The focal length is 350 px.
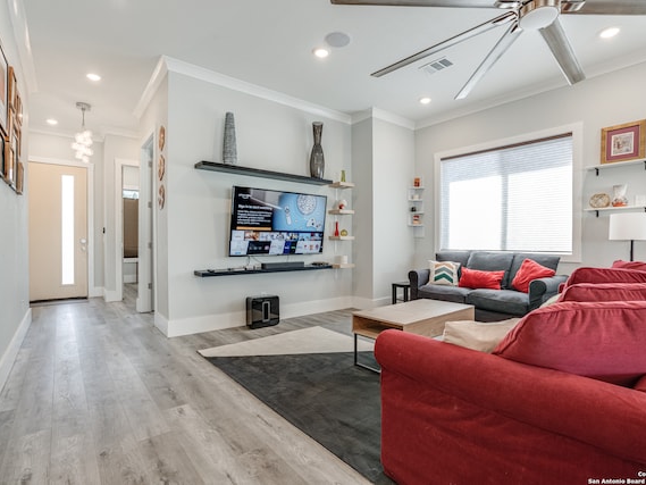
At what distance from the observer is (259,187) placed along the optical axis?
4.49 meters

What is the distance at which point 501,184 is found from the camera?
4.92m

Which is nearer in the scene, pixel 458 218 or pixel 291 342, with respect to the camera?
pixel 291 342

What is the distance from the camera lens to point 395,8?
114 inches

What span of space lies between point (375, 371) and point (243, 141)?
3.14 meters

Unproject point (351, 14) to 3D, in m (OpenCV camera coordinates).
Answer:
(0.24, -1.93, 2.98)

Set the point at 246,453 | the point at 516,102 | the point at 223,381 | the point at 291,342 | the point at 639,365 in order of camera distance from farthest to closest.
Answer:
1. the point at 516,102
2. the point at 291,342
3. the point at 223,381
4. the point at 246,453
5. the point at 639,365

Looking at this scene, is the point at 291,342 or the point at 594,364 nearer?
the point at 594,364

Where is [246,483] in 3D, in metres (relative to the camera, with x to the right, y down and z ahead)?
(-0.34, 1.07, 1.56)

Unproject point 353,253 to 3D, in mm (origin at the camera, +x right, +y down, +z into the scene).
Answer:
(479, 177, 5513)

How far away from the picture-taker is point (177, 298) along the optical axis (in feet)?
12.8

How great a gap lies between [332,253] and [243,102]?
95.1 inches

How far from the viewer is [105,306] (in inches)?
217

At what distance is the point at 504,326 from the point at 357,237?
410cm

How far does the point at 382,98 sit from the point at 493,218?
7.58 feet

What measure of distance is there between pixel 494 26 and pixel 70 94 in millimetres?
4988

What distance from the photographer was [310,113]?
16.6 ft

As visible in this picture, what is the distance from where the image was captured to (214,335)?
391 centimetres

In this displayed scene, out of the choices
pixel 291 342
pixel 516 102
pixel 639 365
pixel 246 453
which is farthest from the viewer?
pixel 516 102

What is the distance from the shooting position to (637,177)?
12.2 feet

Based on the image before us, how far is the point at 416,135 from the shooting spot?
5842 mm

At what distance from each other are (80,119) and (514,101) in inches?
252

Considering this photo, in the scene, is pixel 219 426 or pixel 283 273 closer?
pixel 219 426
